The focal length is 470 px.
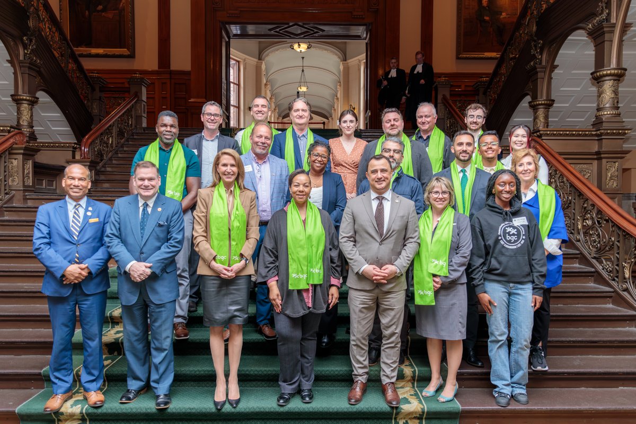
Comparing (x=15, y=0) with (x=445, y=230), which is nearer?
(x=445, y=230)

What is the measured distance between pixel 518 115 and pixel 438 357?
6.60m

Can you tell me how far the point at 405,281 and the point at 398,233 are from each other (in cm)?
34

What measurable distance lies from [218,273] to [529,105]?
5.55 metres

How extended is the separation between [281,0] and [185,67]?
2704mm

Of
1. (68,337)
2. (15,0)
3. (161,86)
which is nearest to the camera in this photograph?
(68,337)

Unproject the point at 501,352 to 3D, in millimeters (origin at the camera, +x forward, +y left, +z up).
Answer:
(3262, -1283, -979)

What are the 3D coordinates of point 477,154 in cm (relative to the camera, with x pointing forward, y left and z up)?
(404, -138, 50)

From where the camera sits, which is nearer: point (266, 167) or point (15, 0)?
point (266, 167)

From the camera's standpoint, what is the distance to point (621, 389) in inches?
142

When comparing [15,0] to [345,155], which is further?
[15,0]

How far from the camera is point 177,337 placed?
145 inches

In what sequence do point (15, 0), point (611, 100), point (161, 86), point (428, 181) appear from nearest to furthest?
point (428, 181)
point (611, 100)
point (15, 0)
point (161, 86)

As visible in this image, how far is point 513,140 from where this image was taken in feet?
12.8

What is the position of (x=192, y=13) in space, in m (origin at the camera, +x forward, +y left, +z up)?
(10.51, 2.83, 4.47)

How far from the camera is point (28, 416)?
316 centimetres

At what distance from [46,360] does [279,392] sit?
1911 millimetres

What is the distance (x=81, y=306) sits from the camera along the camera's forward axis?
313cm

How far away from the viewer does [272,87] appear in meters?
22.2

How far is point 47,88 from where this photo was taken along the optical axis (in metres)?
7.30

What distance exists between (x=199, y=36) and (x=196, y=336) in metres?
8.51

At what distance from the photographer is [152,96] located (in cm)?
1081

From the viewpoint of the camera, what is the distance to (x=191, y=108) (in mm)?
10406
